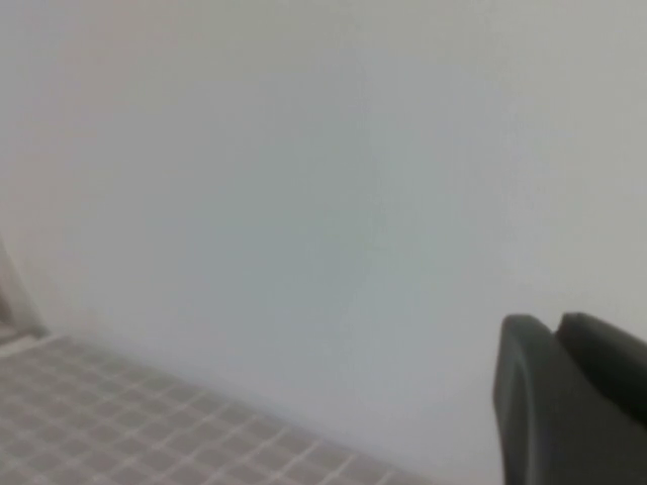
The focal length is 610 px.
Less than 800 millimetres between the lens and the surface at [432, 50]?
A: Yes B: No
A
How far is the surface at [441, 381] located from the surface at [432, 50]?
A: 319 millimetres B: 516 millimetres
A
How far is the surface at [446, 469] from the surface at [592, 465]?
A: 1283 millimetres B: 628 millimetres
B
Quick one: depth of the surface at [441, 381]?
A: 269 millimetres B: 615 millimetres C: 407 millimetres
B
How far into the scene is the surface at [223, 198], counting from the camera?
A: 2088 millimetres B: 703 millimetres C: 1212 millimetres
B
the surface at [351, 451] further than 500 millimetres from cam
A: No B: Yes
B
